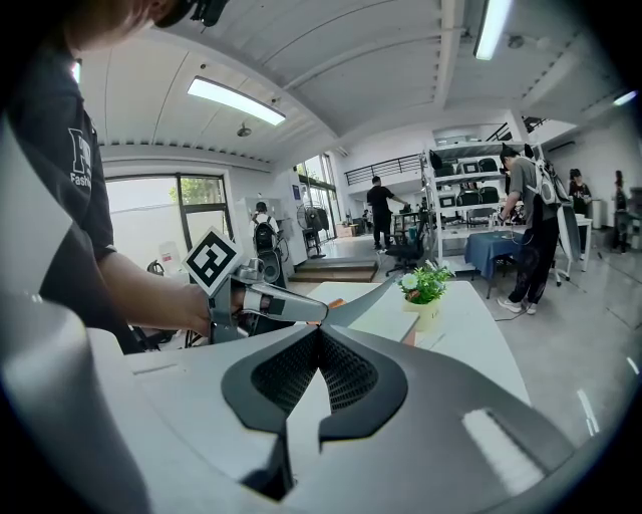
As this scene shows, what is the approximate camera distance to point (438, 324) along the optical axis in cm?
33.7

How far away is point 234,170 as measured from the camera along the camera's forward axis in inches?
106.53

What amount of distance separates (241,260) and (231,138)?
10.093 ft

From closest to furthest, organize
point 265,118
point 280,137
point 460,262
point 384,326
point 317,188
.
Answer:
point 384,326 < point 265,118 < point 460,262 < point 280,137 < point 317,188

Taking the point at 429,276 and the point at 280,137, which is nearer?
the point at 429,276

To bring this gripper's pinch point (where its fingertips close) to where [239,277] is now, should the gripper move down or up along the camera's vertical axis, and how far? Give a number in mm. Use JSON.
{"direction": "up", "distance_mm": 23}

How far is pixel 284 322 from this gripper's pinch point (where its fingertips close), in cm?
10.9

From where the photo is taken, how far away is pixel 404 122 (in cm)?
197.7

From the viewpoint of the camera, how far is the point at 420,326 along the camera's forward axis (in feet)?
1.111

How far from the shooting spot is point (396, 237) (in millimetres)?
2178

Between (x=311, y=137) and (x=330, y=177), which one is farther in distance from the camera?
(x=330, y=177)

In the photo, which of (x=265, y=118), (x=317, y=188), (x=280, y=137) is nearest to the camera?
(x=265, y=118)

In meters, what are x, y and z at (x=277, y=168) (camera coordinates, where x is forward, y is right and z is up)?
(3.469, -1.141, 2.103)

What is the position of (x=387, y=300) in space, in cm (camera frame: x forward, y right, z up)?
(53.7, 24.8, -18.8)

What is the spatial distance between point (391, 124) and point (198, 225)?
3.992 m

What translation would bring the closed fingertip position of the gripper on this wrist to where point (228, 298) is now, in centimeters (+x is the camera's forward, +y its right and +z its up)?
(4.0, -9.6, 0.1)

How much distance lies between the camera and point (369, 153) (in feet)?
18.583

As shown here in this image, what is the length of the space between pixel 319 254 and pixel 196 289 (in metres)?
3.925

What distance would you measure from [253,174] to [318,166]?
2920mm

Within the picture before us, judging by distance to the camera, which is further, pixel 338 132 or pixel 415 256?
pixel 338 132

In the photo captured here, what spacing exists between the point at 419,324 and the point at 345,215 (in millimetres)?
5609

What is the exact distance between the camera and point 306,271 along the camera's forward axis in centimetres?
324.0

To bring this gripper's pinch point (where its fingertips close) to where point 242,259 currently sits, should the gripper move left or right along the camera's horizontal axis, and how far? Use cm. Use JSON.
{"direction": "left", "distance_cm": 8.7}

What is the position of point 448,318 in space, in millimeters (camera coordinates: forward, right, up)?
(343, 366, -195)

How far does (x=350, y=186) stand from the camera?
5.883 meters

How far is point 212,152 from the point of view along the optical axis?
215.6 centimetres

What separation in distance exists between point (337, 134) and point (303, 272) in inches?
114.31
